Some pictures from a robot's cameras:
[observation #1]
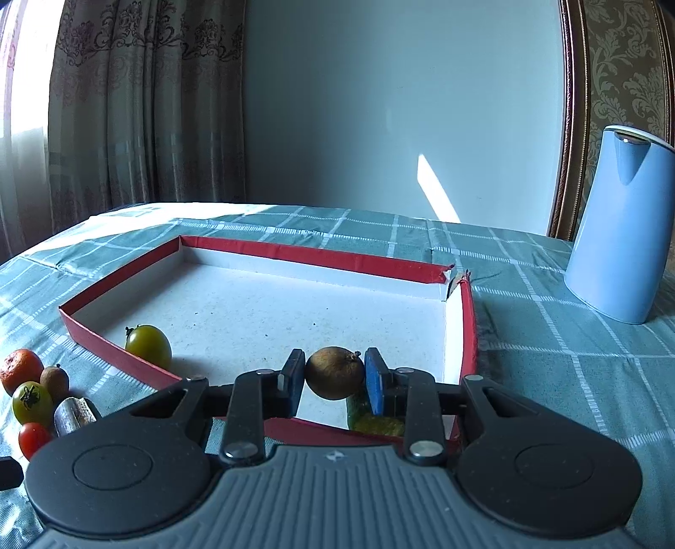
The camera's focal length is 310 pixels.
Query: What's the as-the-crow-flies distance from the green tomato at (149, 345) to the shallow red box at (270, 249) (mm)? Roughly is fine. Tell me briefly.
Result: Straight line: 173 millimetres.
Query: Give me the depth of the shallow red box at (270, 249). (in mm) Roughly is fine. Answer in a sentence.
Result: It's 324 millimetres away.
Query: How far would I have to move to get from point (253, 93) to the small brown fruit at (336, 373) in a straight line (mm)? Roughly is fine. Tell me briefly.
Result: Approximately 1341 millimetres.
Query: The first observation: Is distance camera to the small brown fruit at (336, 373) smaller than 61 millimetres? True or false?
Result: False
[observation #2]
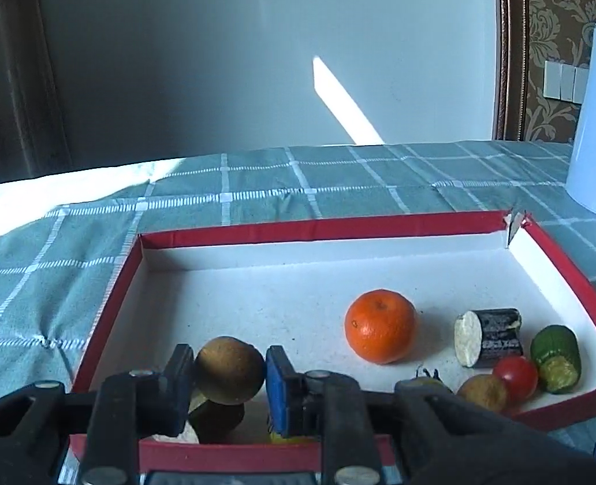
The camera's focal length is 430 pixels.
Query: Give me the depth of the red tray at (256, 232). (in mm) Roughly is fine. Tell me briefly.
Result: 323 millimetres, roughly.
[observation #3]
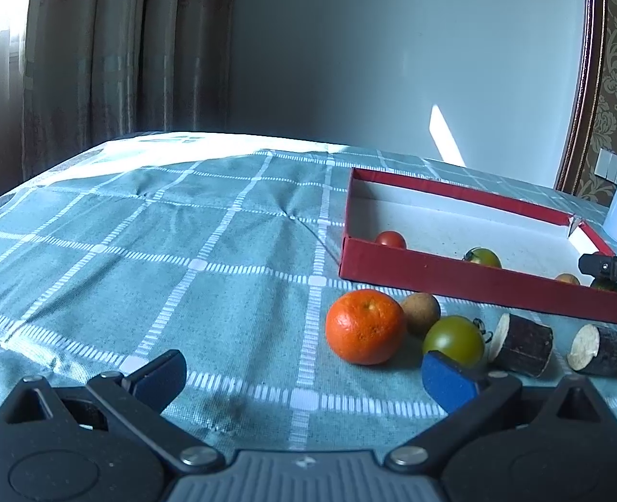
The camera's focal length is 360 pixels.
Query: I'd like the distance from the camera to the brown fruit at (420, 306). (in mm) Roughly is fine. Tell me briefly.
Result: About 208 millimetres.
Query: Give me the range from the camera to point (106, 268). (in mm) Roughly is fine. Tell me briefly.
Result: Depth: 235 millimetres.
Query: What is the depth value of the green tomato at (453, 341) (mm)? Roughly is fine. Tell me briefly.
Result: 172 millimetres.
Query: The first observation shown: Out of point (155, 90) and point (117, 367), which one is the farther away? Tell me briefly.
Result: Farther: point (155, 90)
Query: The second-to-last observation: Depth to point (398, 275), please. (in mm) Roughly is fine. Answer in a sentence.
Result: That's 318 millimetres.
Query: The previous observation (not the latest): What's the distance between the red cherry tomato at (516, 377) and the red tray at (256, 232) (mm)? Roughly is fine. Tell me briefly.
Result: Just about 208 millimetres.
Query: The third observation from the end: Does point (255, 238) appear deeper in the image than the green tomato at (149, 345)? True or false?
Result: True
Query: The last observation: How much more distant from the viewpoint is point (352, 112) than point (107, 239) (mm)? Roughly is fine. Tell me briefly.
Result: 884 millimetres more distance.
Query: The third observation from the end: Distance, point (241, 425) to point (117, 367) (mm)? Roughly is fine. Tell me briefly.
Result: About 189 millimetres, straight-line.
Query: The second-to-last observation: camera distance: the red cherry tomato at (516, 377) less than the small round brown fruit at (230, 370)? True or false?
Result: False
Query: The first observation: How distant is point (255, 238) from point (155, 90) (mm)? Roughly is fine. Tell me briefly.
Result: Just about 860 millimetres.
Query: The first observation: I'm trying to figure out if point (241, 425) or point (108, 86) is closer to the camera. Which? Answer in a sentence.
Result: Point (241, 425) is closer.
